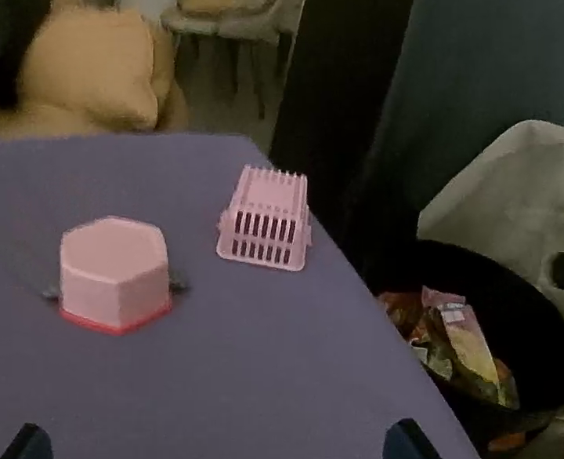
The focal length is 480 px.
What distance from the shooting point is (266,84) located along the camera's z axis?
2.776 meters

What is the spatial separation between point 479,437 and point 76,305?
0.275m

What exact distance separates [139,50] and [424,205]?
37.8 cm

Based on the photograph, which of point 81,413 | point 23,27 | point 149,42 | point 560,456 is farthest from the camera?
point 23,27

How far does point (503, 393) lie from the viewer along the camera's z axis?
1.250 feet

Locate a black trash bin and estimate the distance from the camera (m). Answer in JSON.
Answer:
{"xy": [546, 355], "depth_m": 0.386}

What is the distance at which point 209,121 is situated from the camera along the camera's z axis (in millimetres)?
2176

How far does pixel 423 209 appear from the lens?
0.548 m

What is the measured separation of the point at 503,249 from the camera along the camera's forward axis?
483 mm

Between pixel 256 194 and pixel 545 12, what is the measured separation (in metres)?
0.398

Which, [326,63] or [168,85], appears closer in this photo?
[168,85]

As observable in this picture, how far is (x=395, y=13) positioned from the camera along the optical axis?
1.513 feet

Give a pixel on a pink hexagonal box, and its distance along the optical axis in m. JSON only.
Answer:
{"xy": [115, 277], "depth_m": 0.230}

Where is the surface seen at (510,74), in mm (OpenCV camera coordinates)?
(253, -177, 470)

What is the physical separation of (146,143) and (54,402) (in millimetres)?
313

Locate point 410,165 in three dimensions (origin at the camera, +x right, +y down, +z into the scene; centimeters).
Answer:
(14.2, -7.3, 51.7)

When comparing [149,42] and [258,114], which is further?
[258,114]

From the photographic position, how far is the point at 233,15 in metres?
2.021

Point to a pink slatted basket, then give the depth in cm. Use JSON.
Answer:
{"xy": [268, 226], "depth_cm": 30.7}

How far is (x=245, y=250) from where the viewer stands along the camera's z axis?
1.024ft
